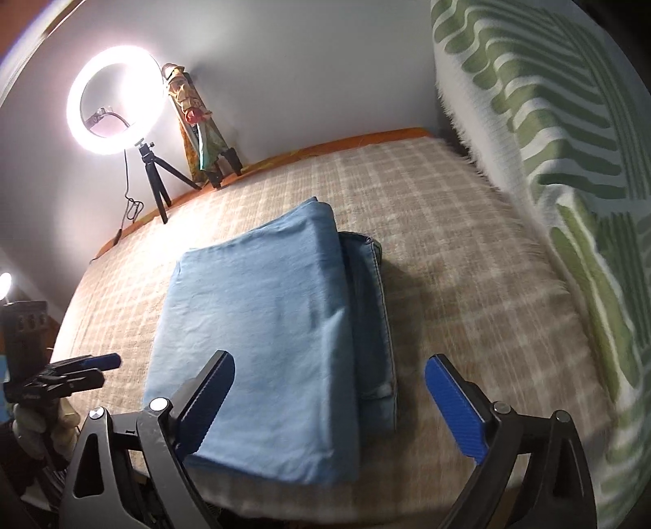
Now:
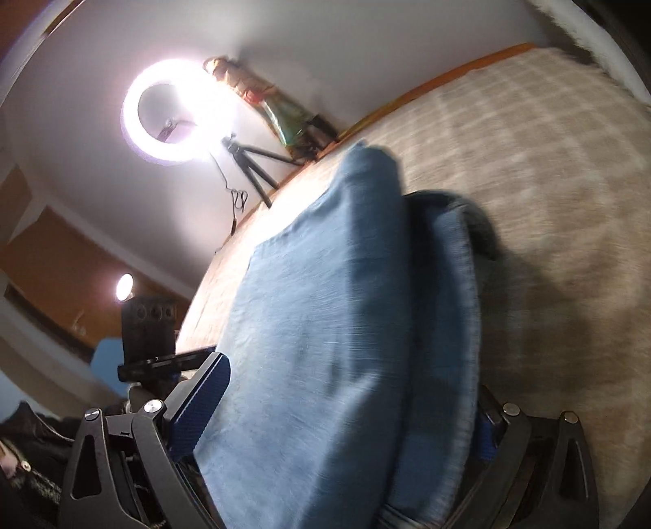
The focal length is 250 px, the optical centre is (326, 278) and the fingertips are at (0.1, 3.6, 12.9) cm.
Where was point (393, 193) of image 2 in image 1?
[335, 230]
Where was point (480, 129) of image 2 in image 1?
[368, 194]
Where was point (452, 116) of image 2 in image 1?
[348, 179]
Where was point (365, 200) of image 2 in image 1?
[325, 231]
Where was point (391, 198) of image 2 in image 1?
[336, 232]
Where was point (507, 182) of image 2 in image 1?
[382, 230]
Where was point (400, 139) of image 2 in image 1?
[306, 188]
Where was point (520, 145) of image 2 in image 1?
[393, 209]
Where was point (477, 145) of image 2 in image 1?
[365, 205]
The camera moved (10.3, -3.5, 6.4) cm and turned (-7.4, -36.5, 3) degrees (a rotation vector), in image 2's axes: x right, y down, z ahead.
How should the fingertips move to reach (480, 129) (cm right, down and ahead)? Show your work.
In image 1: (368, 194)
Lens distortion: too large to triangulate
Depth by eye ≈ 16.3 cm
Right of the camera ≈ 13.8 cm
Down from the camera ≈ -13.3 cm
From the fingertips = (right, down, depth) − fingertips = (13.8, -13.3, 16.3) − (0.1, 3.6, 12.9) = (13.7, -16.9, 3.4) cm
Between the fingers? no
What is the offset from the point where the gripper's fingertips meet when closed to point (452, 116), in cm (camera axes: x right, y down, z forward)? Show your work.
In image 1: (348, 179)
Lens distortion: too large to triangulate
Depth by eye ≈ 20.5 cm
Right of the camera ≈ 13.7 cm
Down from the camera ≈ -17.6 cm
From the fingertips = (right, down, depth) − fingertips = (13.7, -17.6, 20.5) − (0.1, 3.6, 12.9) = (13.6, -21.2, 7.6) cm
Between the fingers? no
